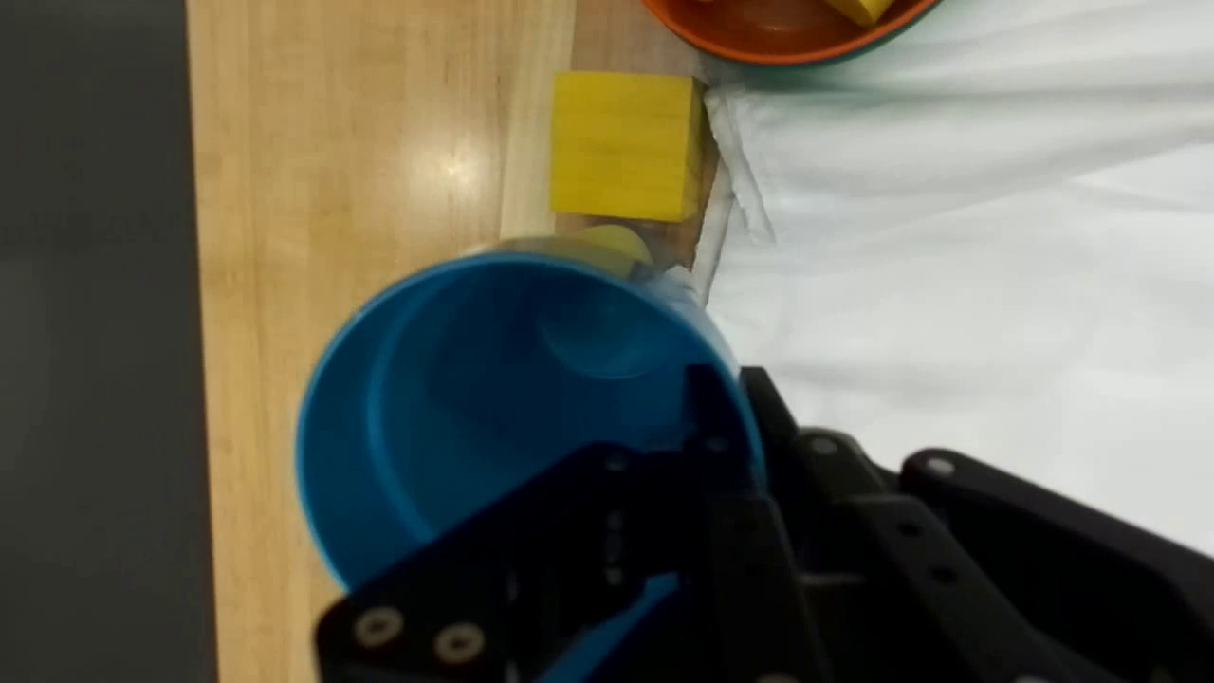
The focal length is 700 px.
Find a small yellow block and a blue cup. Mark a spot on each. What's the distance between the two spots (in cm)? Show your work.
Small yellow block: at (621, 148), depth: about 25.0 cm
Blue cup: at (502, 379), depth: about 22.1 cm
Difference in the image plane: about 9.0 cm
Depth difference = 25.0 - 22.1 = 2.9 cm
Total distance = sqrt(difference in the image plane^2 + depth difference^2) = sqrt(9.0^2 + 2.9^2) = 9.5 cm
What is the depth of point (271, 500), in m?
0.403
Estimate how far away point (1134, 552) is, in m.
0.098
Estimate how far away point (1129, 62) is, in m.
0.234
